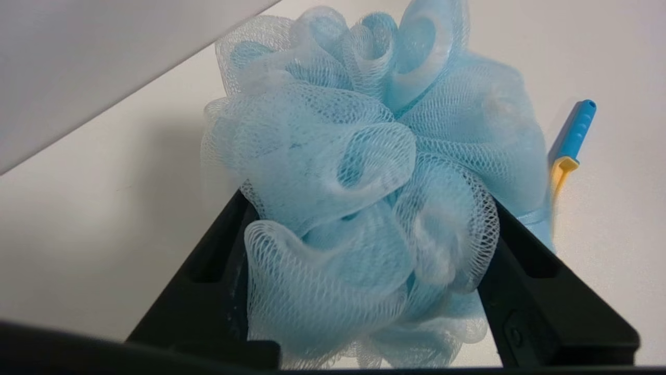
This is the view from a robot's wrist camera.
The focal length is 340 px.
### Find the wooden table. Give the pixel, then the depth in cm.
not visible

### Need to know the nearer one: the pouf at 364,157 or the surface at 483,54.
the pouf at 364,157

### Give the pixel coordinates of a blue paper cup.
no blue paper cup in view

